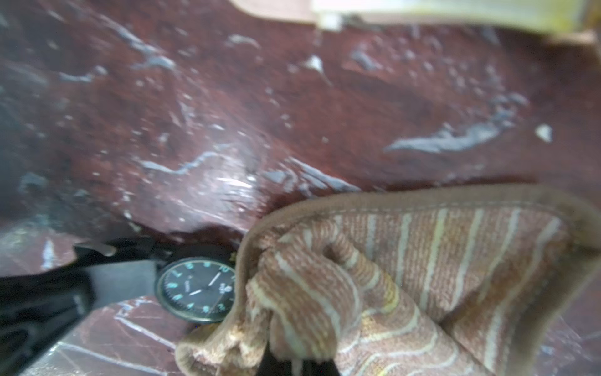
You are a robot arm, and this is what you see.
- Along the viewing direction, how far away is the spot at <336, 171>? [centimetres] Round it.
- 8 cm
- camera to the spot at <264, 342> distance pls
[centimetres] Round it.
- 8 cm
- The spot at <251, 146> — depth? [centimetres] Round it.
- 7 cm
